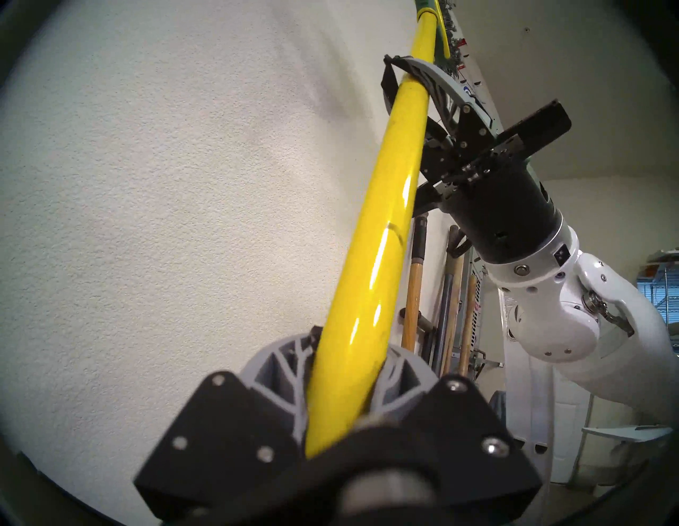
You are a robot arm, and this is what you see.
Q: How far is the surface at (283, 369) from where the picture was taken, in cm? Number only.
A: 8.8
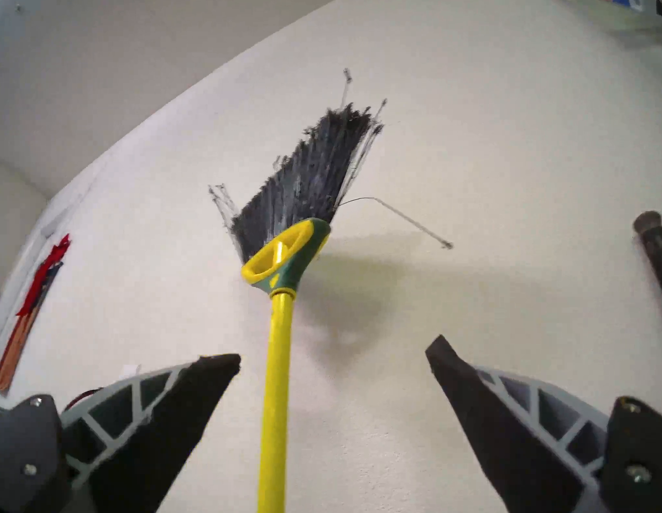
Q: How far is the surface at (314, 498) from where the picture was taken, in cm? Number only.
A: 38.0
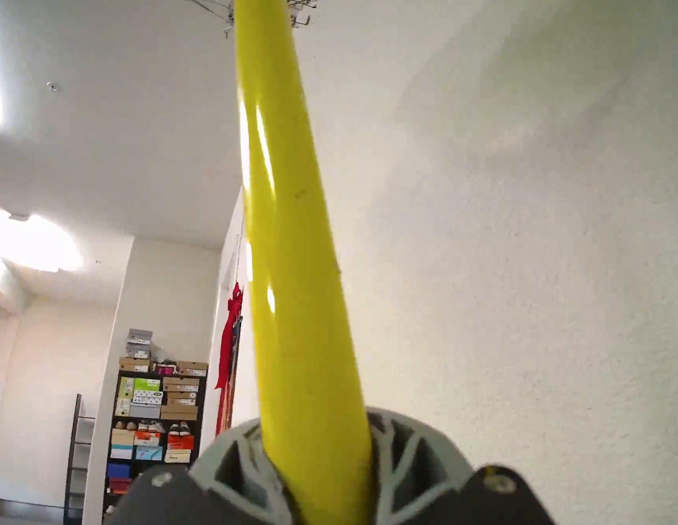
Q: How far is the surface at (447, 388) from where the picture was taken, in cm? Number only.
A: 36.1
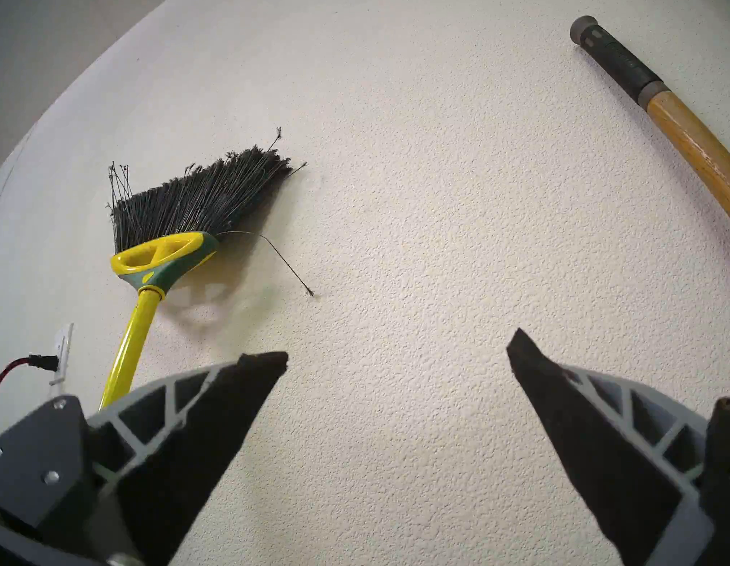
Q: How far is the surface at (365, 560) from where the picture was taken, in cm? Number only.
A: 29.0
